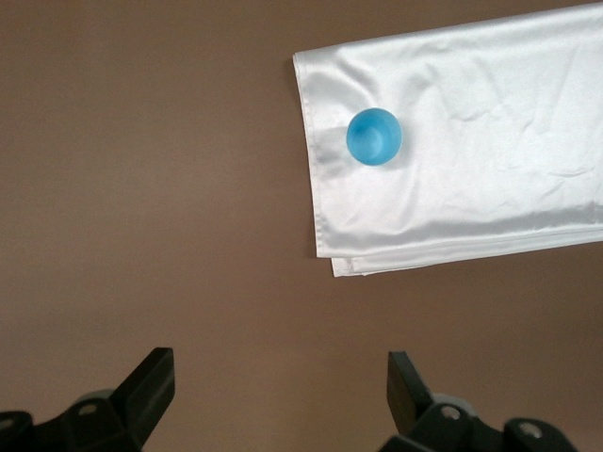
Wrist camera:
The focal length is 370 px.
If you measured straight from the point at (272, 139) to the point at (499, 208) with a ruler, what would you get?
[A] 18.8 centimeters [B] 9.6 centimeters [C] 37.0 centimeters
C
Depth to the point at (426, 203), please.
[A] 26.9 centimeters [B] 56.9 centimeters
B
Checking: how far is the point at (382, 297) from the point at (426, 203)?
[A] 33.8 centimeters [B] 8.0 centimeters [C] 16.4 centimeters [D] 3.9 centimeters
C
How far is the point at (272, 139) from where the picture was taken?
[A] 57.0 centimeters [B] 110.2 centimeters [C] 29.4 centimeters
A
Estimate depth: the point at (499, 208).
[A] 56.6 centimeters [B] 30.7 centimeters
A
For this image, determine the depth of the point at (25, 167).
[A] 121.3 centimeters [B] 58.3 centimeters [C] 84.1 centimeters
B
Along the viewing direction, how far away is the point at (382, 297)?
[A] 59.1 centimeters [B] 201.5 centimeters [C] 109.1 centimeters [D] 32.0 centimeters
A
